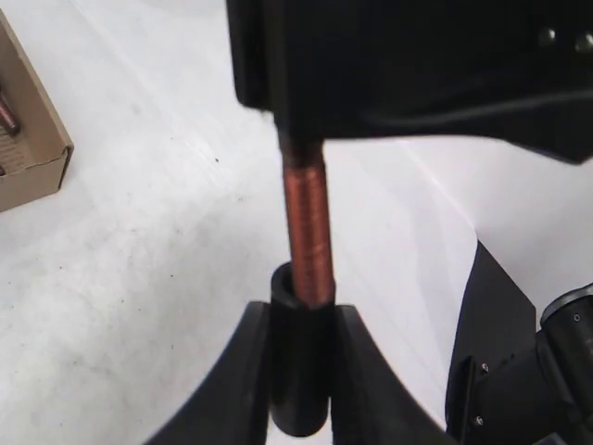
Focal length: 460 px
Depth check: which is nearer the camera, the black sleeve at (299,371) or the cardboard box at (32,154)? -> black sleeve
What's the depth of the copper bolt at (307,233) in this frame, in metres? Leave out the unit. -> 0.09
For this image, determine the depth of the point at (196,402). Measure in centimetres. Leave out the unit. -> 8
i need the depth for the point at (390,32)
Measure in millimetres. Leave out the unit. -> 68
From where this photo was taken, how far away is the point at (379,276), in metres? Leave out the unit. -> 0.45
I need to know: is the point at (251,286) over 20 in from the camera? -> no
